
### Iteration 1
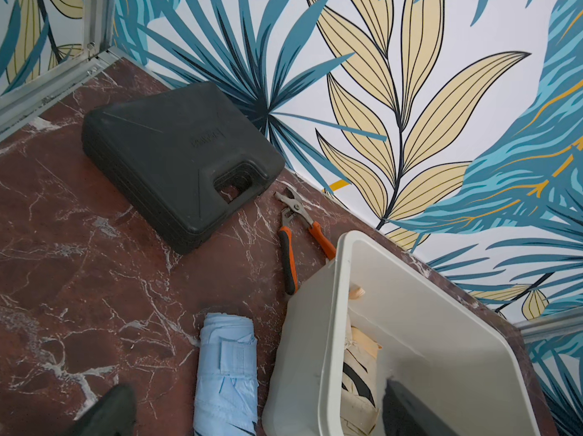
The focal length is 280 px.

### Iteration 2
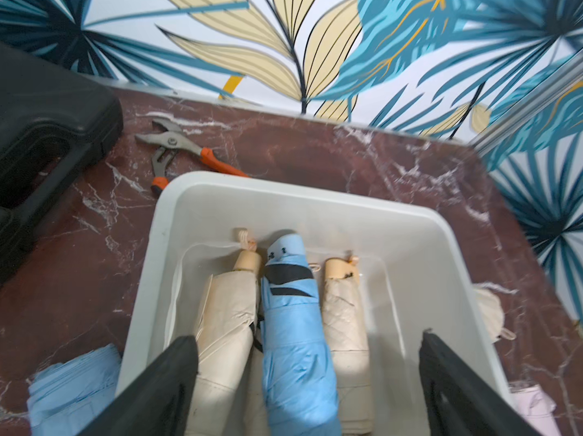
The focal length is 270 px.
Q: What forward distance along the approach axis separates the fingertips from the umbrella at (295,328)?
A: approximately 4.0in
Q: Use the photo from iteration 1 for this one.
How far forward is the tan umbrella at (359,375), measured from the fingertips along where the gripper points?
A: approximately 7.2in
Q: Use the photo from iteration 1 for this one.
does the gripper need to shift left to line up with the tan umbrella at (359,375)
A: no
